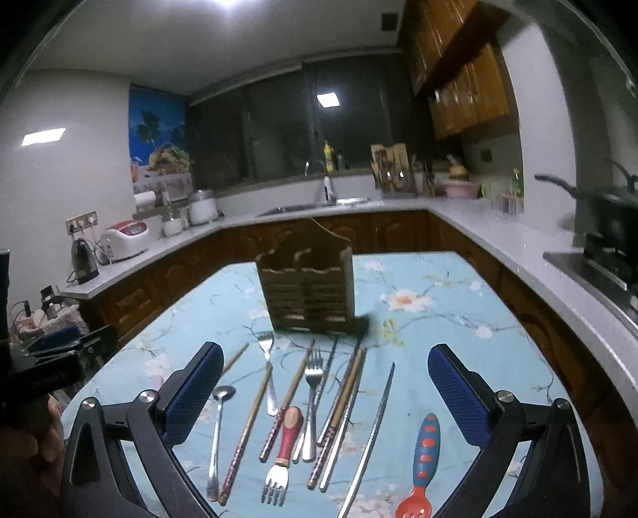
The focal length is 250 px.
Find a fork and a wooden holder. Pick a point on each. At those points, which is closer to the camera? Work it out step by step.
Fork: pixel (291, 428), depth ≈ 21.7 cm
Wooden holder: pixel (306, 279), depth ≈ 36.3 cm
Comparison: 21.7 < 36.3
Closer: fork
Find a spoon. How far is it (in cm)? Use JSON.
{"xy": [222, 393], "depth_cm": 27.8}
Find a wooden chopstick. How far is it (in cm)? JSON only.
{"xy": [286, 401], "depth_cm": 26.1}
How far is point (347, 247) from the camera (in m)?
0.390
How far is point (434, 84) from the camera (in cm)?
119.2
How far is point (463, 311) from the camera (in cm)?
38.0
